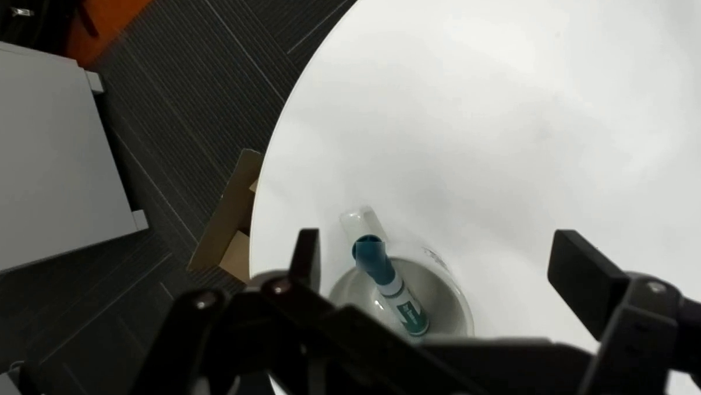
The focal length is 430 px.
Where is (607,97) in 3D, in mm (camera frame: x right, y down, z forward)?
(186, -72, 308)

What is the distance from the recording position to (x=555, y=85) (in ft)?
1.031

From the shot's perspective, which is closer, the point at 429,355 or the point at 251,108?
the point at 429,355

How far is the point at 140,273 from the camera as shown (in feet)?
4.011

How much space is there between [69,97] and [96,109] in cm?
8.5

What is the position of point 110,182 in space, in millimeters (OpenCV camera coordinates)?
(-624, -40, 1118)

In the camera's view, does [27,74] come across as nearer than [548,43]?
No

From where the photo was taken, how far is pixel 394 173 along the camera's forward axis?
34.5 centimetres

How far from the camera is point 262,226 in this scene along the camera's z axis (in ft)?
1.218

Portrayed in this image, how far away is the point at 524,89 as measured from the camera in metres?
0.319

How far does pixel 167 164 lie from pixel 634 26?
43.84 inches

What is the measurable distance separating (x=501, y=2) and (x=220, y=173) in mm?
942

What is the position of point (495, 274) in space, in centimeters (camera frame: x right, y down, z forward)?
(11.4, 6.1, 33.5)

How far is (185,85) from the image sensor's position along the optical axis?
113.3 centimetres

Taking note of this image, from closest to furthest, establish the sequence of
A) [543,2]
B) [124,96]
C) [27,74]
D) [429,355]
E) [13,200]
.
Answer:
[429,355], [543,2], [13,200], [27,74], [124,96]

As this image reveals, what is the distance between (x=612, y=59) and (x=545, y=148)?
0.075 metres

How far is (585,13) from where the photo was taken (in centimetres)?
30.4

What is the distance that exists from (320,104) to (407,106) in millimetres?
71

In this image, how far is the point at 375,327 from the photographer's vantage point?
0.092 m

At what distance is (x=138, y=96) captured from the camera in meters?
1.167

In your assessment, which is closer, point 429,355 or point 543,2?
point 429,355

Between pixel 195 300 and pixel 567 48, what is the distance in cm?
31.3

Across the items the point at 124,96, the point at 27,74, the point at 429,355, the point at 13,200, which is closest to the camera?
the point at 429,355
